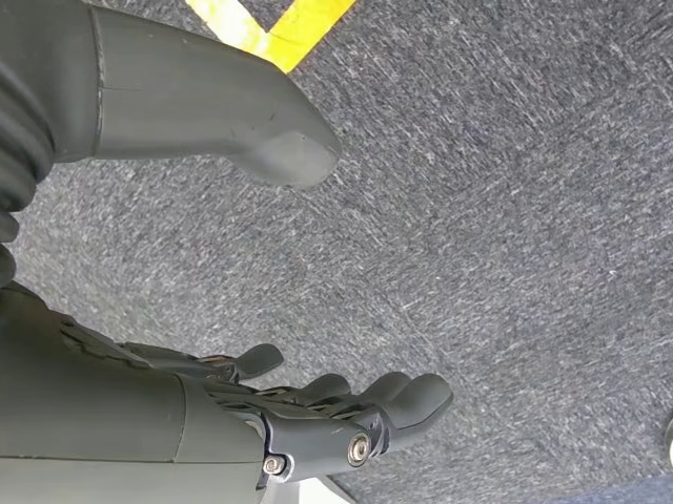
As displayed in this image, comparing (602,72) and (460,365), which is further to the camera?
(460,365)

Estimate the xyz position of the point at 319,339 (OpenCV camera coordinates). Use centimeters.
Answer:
(-2.6, 13.1, 70.1)

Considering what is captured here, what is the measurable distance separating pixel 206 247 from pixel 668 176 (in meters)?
0.563

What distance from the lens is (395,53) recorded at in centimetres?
49.2

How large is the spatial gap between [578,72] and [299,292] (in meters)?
0.428

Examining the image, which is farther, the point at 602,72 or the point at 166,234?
the point at 166,234

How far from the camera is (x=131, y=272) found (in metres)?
0.738

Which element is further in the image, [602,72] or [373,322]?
[373,322]

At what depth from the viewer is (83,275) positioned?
2.535ft

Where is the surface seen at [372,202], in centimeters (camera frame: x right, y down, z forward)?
(4.4, -6.1, 57.6)

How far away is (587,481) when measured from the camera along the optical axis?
2.272 feet

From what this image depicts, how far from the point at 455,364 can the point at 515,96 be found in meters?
0.361

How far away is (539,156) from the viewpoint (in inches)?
19.64

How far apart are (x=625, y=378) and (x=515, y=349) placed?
0.137 m

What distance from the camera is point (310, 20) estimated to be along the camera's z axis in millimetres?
507

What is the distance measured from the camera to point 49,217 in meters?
0.735

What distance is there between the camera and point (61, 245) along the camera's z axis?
756 mm

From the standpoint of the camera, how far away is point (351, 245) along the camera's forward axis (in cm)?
61.2

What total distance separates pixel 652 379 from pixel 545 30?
442 mm

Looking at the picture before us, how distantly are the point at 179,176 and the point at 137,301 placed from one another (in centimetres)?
25.3

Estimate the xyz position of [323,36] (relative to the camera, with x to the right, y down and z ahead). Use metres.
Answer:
(-0.014, -0.235, 0.510)
